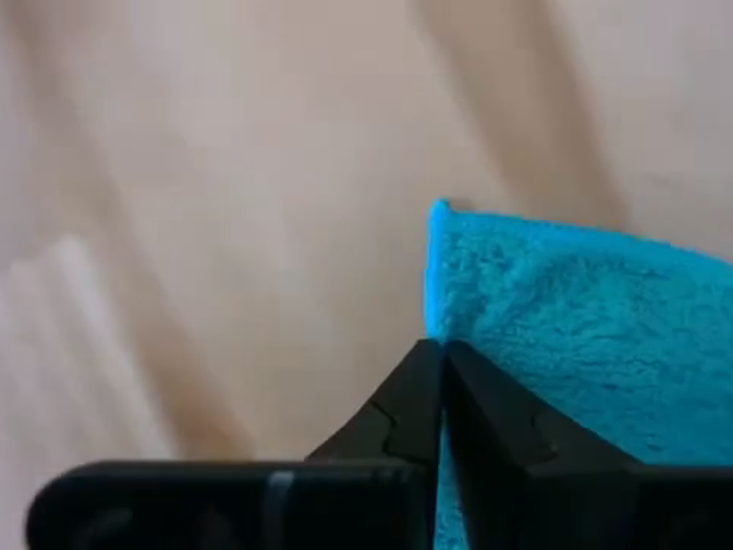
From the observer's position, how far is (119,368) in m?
0.117

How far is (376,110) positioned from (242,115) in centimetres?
3.1

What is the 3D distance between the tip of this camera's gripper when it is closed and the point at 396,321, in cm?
1.5

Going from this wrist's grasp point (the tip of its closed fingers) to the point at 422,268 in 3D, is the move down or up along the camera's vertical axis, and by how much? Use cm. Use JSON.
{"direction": "up", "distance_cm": 2.2}

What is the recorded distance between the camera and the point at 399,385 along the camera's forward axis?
80 millimetres

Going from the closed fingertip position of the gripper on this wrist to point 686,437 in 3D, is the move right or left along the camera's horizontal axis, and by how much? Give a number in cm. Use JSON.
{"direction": "right", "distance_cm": 4.6}

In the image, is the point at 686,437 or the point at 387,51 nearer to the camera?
the point at 686,437

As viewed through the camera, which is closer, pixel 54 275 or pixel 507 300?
pixel 507 300

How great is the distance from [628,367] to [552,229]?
32 mm

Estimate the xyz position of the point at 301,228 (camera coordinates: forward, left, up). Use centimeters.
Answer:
(11.4, 1.5, 1.1)

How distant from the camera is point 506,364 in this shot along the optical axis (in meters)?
0.099

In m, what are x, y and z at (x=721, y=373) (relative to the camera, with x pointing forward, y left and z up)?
(0.094, -0.072, -0.020)

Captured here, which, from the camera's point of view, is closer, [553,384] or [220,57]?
[553,384]

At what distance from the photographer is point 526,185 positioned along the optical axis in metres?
0.109

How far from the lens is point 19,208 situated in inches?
4.84

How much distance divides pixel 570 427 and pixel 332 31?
0.100m

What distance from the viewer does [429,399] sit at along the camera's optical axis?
0.075 m

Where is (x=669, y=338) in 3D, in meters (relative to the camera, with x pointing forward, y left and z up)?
(0.096, -0.062, -0.013)

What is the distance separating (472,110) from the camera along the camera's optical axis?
111 mm

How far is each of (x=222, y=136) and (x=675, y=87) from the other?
10.4 cm

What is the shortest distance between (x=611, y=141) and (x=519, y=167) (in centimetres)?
2.1

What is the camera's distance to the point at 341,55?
116mm

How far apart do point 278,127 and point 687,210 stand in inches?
3.71

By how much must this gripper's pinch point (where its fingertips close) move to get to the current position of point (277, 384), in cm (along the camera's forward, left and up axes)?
(0.4, 3.9, -0.4)

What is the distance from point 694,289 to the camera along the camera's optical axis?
96 millimetres
